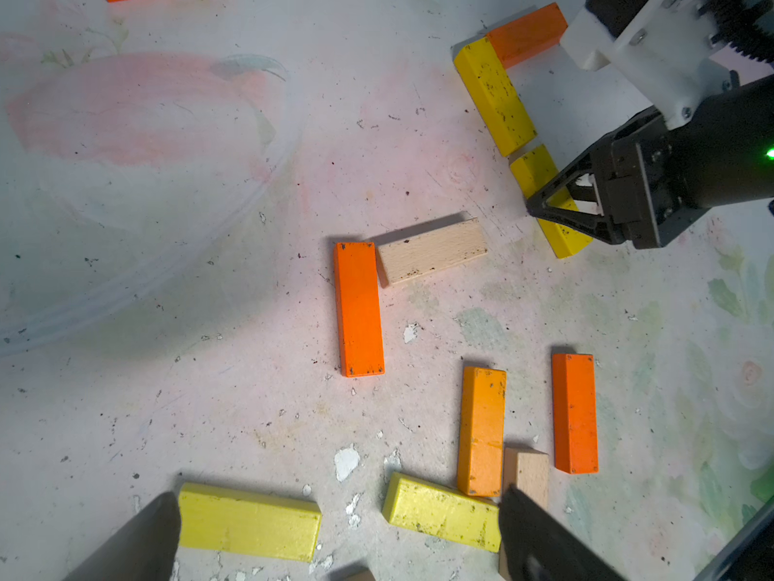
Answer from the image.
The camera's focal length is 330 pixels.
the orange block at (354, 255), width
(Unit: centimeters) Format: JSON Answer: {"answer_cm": 3.0}
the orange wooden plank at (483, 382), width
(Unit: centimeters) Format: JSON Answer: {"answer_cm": 3.1}
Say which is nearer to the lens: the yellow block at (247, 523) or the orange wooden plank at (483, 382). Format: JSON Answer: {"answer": "yellow block"}
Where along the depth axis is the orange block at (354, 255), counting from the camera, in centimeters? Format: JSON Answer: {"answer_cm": 22.9}
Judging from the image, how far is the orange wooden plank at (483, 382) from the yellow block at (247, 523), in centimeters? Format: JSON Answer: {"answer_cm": 18.3}
